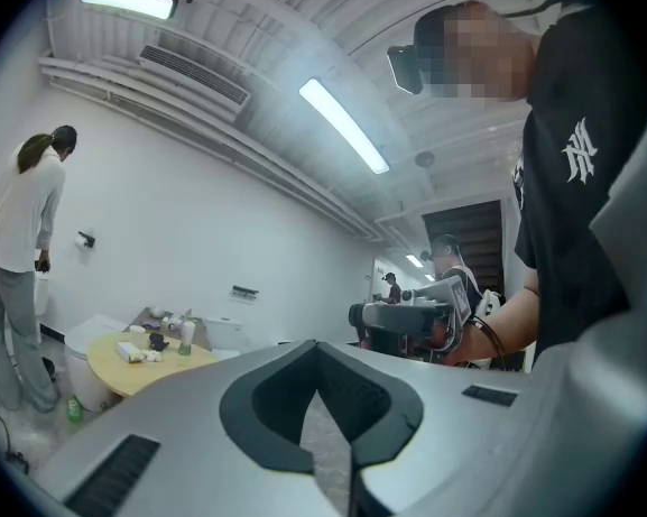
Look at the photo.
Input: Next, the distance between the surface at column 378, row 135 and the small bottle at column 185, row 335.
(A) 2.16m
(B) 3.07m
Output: (A)
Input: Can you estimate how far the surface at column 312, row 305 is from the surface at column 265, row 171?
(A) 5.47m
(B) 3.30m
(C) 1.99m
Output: (C)
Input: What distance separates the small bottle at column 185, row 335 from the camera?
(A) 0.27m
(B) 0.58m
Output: (B)
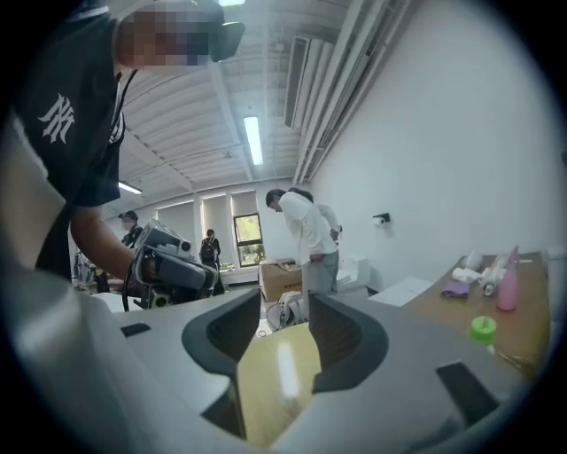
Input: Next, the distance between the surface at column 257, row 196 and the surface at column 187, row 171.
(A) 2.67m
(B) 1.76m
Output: (B)
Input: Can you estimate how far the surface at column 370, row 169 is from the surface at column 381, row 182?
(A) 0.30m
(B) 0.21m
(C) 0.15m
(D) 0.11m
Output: (B)
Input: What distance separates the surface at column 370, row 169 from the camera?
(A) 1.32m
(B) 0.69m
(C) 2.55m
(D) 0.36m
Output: (A)
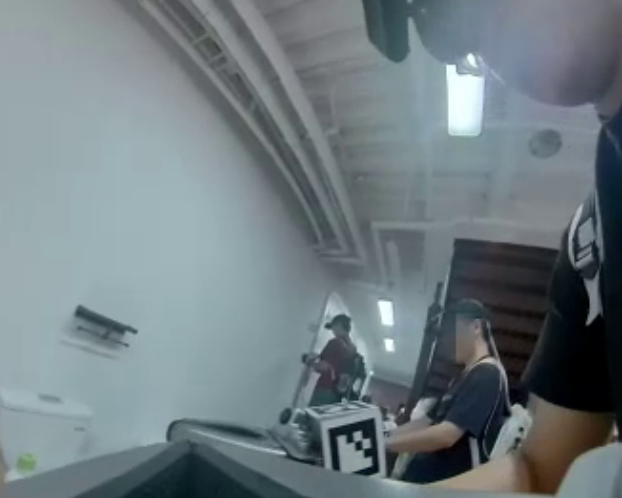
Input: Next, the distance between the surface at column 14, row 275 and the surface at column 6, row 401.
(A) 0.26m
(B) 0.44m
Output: (B)
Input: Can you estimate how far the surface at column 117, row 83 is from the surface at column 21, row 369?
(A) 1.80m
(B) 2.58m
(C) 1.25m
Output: (C)
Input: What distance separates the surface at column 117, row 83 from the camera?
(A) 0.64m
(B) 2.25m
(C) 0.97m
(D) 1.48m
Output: (C)
